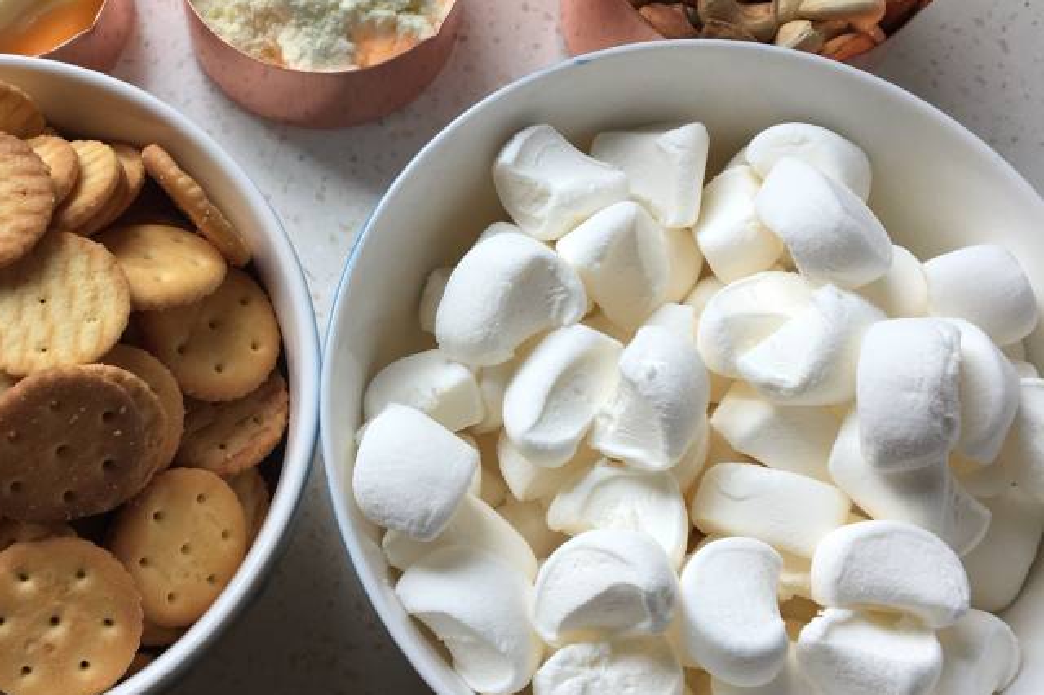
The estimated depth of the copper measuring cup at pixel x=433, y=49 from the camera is 48 centimeters.
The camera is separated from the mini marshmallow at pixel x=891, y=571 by 39 centimeters.
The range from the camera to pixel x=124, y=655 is 41 centimeters.
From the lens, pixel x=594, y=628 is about 40 centimeters away.
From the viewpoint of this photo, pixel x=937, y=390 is 39 centimeters away.
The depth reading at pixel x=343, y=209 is 50 centimeters.
